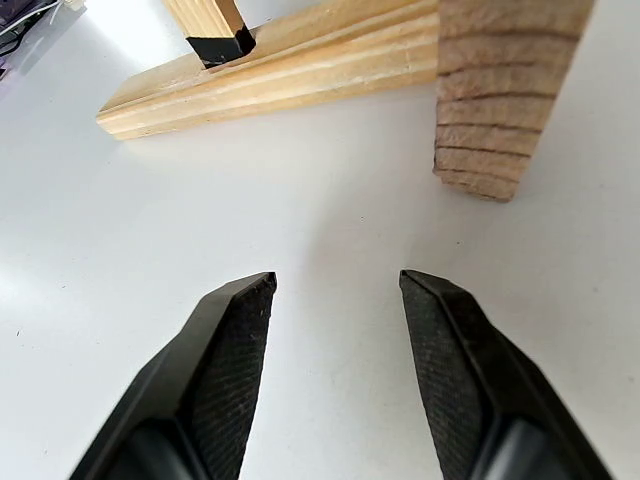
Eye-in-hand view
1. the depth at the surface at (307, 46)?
about 13.9 cm
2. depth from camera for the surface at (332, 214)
about 13.3 cm
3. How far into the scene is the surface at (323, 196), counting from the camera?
about 13.9 cm
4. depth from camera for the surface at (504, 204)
about 10.7 cm
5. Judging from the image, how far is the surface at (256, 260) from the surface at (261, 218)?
about 2.3 cm
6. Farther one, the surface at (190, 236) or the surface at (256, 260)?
the surface at (190, 236)
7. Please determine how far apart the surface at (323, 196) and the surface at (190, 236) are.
about 7.5 cm
